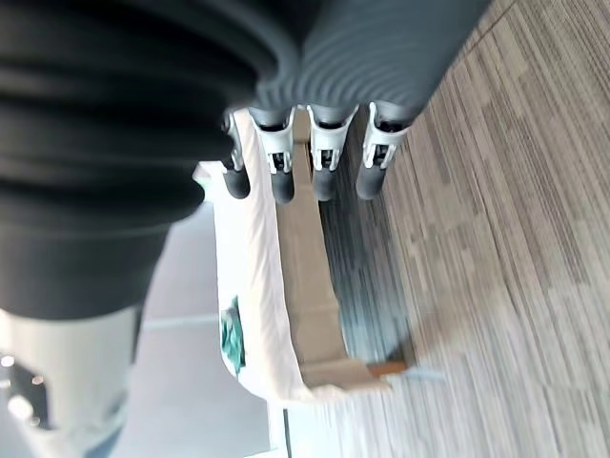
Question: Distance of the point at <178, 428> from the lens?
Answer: approx. 1.891 metres

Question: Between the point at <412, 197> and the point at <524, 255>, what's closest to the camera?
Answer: the point at <524, 255>

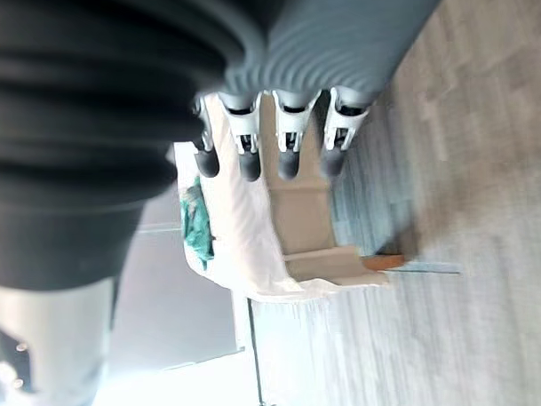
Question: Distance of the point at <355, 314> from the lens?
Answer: approx. 1.019 metres

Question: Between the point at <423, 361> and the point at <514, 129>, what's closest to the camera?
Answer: the point at <514, 129>

